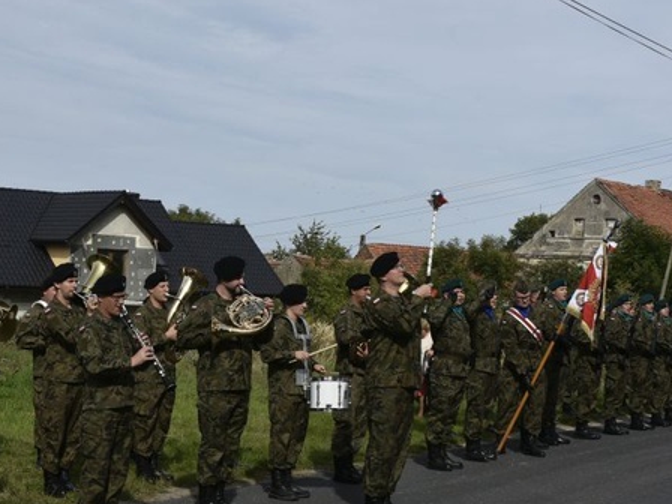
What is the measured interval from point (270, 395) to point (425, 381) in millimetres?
5905

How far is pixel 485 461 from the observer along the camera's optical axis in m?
13.9

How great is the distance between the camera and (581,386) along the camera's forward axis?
672 inches

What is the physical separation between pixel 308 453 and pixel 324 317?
2210cm

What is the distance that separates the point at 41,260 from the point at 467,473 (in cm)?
3026

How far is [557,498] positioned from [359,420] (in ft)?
7.46

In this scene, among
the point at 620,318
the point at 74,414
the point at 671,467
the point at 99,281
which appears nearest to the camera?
the point at 99,281

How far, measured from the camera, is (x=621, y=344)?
18.1 meters

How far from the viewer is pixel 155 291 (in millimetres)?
11262

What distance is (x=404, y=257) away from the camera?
213 feet

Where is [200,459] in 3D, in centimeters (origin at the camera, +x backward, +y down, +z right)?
(-986, 190, -124)

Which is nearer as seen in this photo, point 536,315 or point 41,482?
point 41,482

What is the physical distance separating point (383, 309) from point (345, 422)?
9.47 ft

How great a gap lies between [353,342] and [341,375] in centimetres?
91

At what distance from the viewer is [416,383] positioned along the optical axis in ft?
32.0

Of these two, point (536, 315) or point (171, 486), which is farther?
point (536, 315)

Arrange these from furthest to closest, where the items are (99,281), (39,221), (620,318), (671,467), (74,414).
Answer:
(39,221), (620,318), (671,467), (74,414), (99,281)

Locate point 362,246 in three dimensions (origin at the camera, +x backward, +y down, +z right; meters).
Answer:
(-70.82, -0.33, 1.68)

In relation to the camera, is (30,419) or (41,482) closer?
(41,482)

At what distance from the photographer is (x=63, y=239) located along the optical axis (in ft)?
131

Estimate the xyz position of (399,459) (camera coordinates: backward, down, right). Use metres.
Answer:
(-9.70, 1.85, 0.57)

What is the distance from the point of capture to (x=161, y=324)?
11229 millimetres

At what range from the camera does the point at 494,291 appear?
45.8 feet
